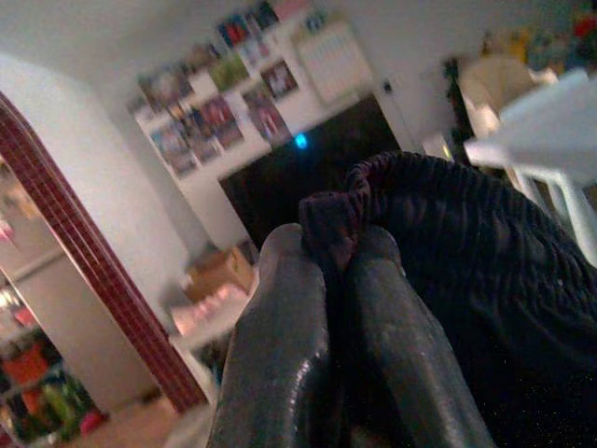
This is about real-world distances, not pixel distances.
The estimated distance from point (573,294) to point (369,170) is 7 cm.
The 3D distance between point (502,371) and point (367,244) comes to 6 cm.
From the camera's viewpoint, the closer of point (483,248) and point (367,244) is point (367,244).
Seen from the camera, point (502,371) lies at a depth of 10 cm.
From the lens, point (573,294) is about 11 cm away.
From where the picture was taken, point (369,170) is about 9 cm away.
